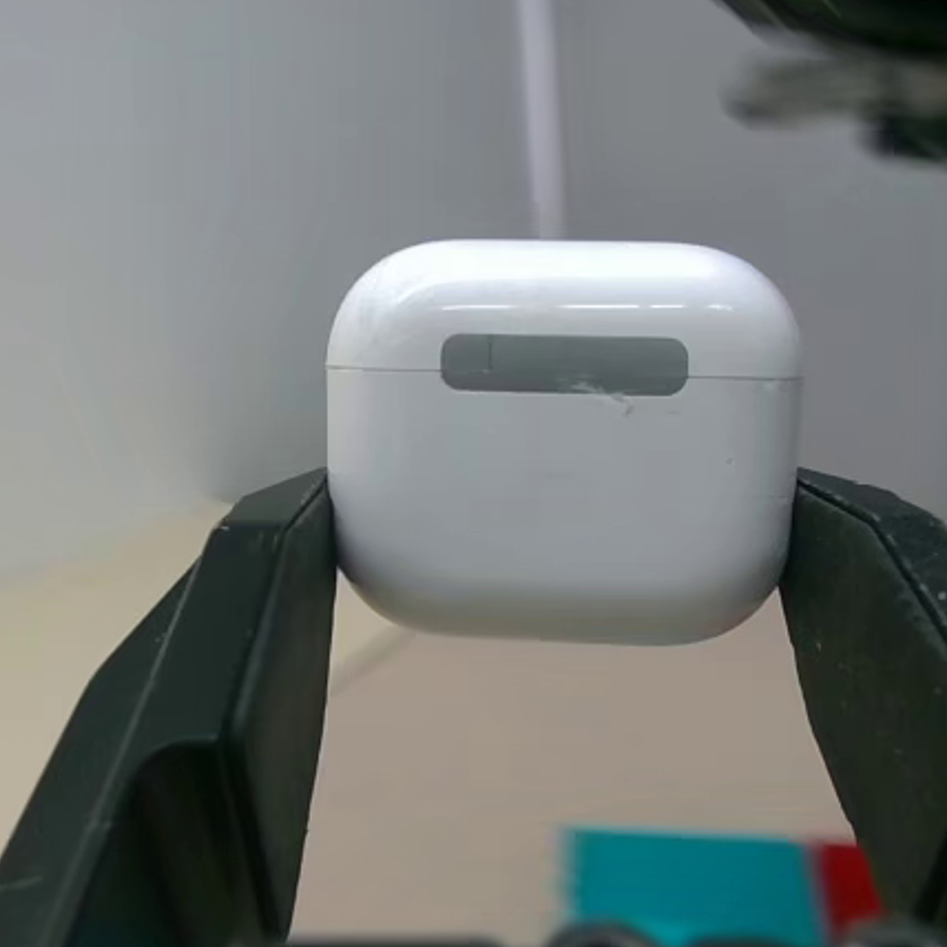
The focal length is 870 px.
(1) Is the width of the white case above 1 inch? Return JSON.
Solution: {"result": true}
